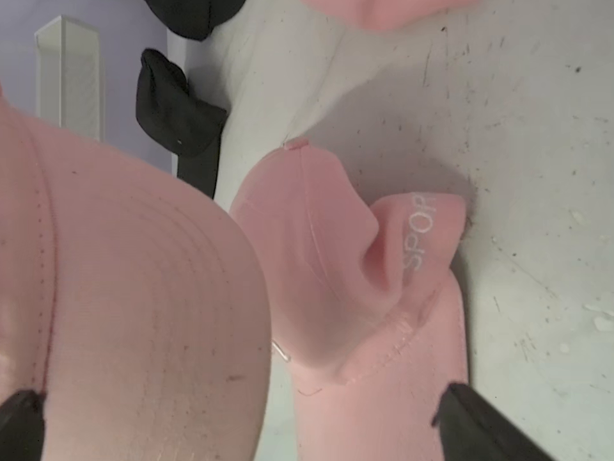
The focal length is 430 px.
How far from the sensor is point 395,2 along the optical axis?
9.11 inches

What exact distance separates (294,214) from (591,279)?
0.119 meters

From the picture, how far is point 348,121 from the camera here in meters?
0.305

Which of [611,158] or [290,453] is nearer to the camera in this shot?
[611,158]

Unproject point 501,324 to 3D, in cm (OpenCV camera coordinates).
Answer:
(8.5, 3.8, 22.0)

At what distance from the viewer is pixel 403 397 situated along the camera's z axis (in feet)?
0.828

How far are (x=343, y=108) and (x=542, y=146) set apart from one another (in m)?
0.145

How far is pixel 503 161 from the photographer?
0.210 meters

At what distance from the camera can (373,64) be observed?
0.280 meters

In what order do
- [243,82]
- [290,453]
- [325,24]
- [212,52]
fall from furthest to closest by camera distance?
[212,52] > [243,82] > [290,453] > [325,24]

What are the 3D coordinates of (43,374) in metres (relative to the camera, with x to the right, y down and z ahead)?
(-0.079, 0.040, 0.123)

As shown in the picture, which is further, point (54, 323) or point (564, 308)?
point (564, 308)

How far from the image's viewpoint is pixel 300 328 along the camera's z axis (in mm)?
228

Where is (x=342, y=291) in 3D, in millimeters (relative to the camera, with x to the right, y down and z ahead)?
(14, 24, 204)

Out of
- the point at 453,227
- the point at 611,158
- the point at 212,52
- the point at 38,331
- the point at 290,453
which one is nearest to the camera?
the point at 38,331

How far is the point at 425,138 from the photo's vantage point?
0.248m

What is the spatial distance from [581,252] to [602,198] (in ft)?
0.068

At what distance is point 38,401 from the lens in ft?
0.309

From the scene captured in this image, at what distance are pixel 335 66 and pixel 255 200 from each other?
130 mm

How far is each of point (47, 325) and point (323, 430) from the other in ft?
0.668

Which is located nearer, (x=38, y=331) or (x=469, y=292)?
(x=38, y=331)

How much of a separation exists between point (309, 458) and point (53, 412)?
20.6cm

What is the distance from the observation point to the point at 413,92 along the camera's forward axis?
253 millimetres
